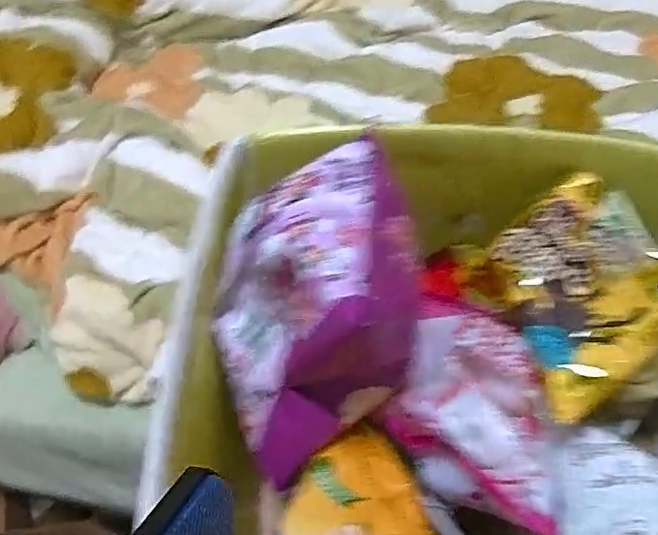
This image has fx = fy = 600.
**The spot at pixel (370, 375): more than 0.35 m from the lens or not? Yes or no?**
no

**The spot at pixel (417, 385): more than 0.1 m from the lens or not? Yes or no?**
yes

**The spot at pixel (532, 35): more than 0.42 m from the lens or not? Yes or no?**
yes

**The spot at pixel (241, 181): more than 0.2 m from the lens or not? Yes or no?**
yes

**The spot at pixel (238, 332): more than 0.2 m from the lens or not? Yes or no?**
yes

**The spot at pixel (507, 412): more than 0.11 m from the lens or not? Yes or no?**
yes

